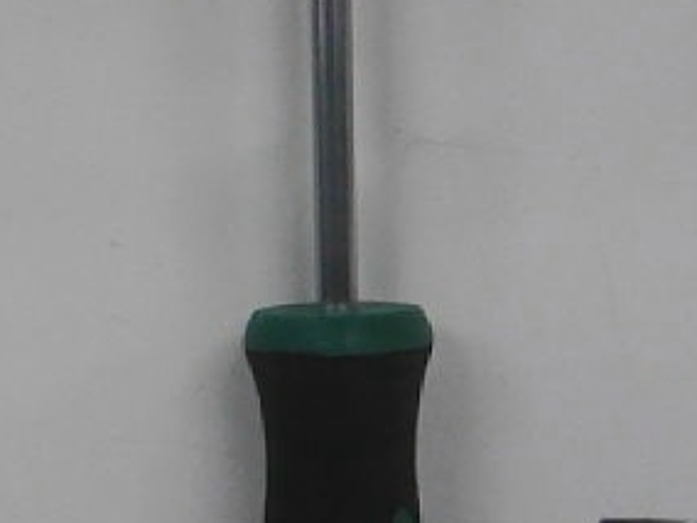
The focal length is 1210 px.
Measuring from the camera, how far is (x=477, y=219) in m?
0.194

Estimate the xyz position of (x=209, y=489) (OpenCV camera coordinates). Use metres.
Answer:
(-0.023, 0.037, 0.197)

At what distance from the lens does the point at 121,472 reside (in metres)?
0.196

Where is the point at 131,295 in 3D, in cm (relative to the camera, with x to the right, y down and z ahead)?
(-3.5, 0.6, 19.4)

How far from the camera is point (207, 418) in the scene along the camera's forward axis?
0.642ft

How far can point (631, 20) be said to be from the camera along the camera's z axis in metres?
0.192

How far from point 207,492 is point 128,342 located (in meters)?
0.028

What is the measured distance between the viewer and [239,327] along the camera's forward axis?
19.5cm

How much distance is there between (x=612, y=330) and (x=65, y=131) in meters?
0.092

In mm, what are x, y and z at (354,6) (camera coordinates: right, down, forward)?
(1, -40, 191)

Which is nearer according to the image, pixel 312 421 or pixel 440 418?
pixel 312 421

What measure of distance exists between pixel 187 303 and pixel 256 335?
0.71 inches

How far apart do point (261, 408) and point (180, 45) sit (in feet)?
0.192

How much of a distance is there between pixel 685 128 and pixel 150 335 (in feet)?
0.296

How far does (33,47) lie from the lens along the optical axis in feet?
0.625

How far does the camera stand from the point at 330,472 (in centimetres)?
17.6

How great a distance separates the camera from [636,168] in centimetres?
19.3

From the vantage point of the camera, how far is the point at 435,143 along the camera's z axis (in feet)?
0.633

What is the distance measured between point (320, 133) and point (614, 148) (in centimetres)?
4.6
